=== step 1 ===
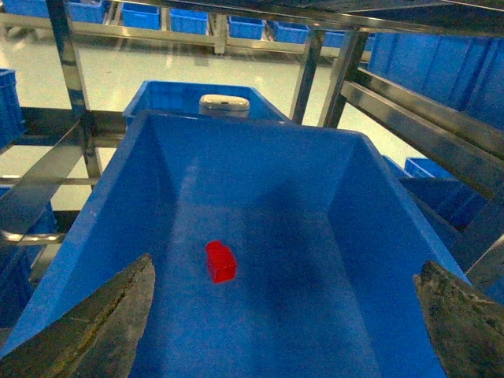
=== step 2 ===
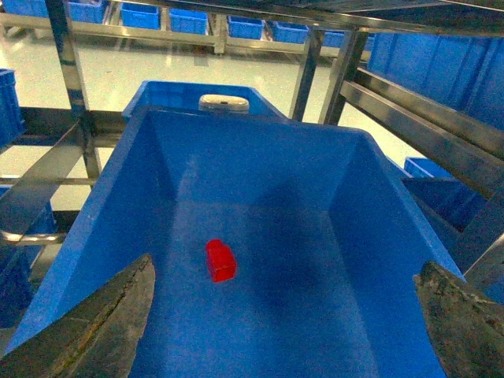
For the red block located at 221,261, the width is 41 millimetres.
